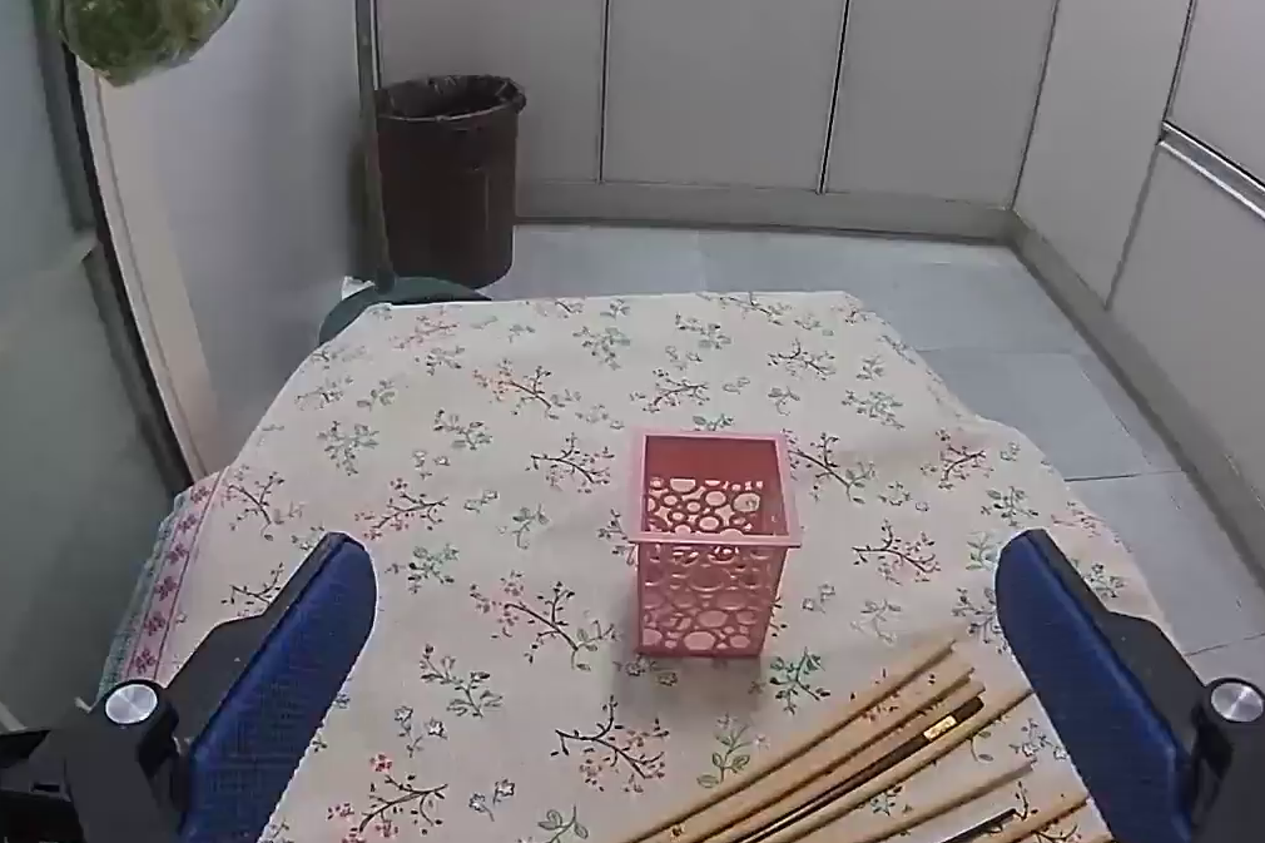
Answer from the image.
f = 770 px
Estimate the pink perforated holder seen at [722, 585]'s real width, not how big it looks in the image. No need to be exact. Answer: About 7 cm
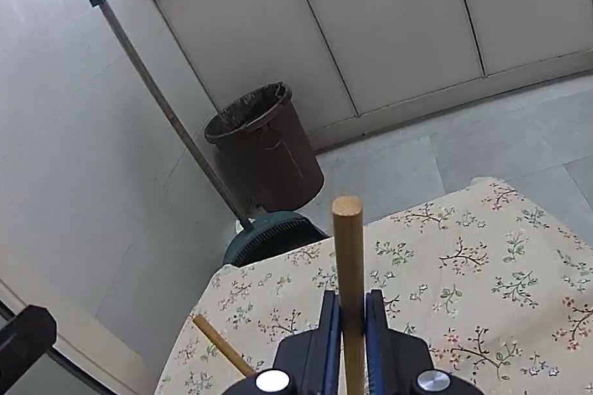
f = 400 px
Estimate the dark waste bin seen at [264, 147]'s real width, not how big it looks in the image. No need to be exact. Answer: About 22 cm
